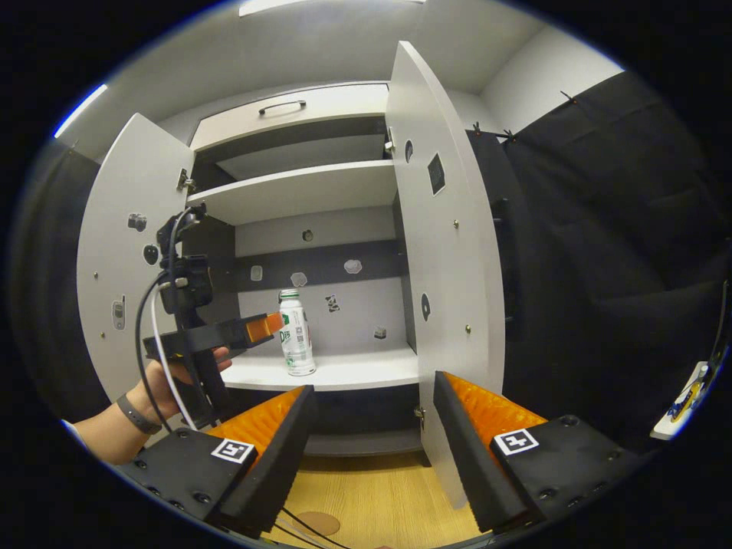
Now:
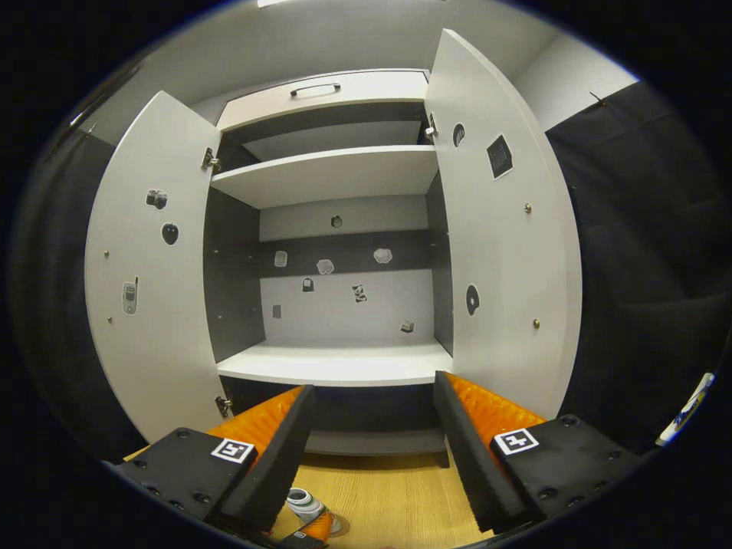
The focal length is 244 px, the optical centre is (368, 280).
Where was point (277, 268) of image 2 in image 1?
[254, 282]
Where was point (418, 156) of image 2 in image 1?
[378, 170]
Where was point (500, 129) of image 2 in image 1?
[437, 147]
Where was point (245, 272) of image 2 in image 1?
[223, 287]
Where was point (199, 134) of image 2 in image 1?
[174, 155]
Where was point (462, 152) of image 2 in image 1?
[412, 168]
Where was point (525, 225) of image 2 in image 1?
[455, 240]
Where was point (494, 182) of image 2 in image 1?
[433, 198]
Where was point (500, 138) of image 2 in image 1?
[436, 156]
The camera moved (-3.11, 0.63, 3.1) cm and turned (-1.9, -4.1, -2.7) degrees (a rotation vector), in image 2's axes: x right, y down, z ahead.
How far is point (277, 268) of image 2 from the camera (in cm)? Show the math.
Same point in image 1: (254, 282)
Lens distortion: too large to triangulate
Depth ≈ 69.6 cm
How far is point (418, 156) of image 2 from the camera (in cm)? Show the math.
Same point in image 1: (378, 170)
Lens distortion: too large to triangulate
Depth ≈ 38.7 cm
